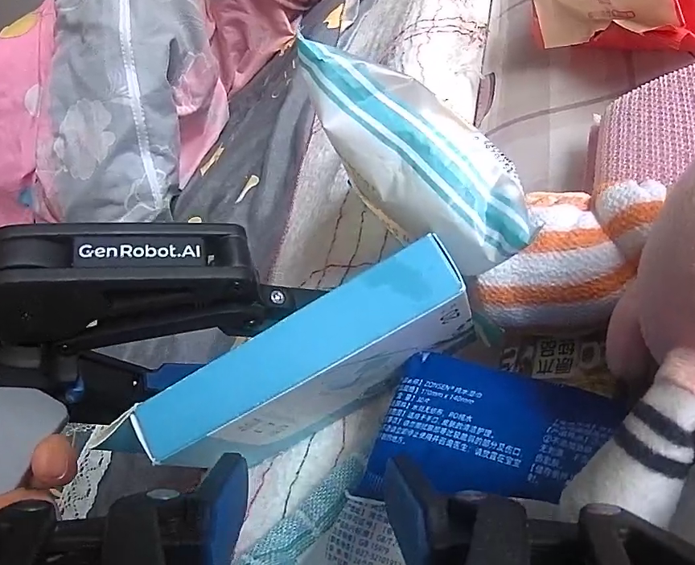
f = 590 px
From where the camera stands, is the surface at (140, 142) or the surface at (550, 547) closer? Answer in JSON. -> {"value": "surface at (550, 547)"}
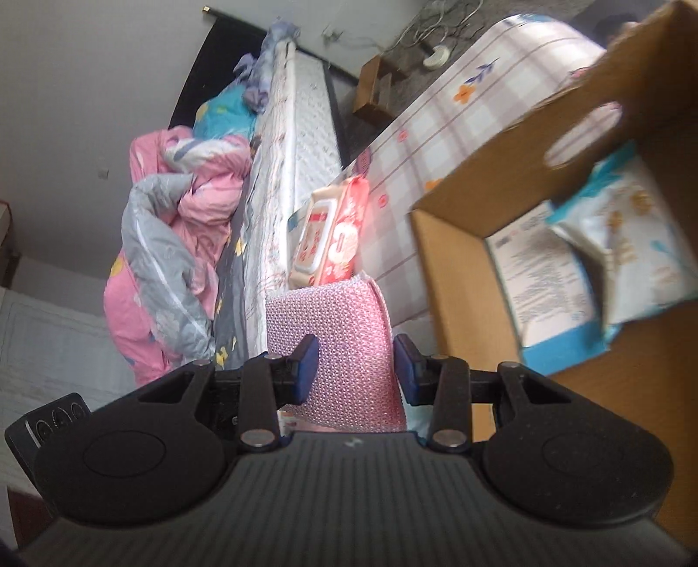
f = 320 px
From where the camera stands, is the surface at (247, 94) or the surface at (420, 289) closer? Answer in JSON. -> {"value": "surface at (420, 289)"}
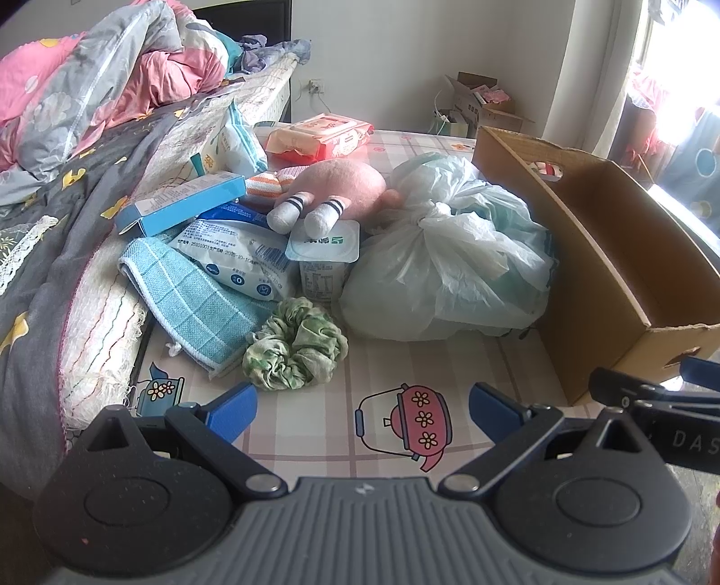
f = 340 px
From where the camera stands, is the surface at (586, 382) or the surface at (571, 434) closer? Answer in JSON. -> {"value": "surface at (571, 434)"}
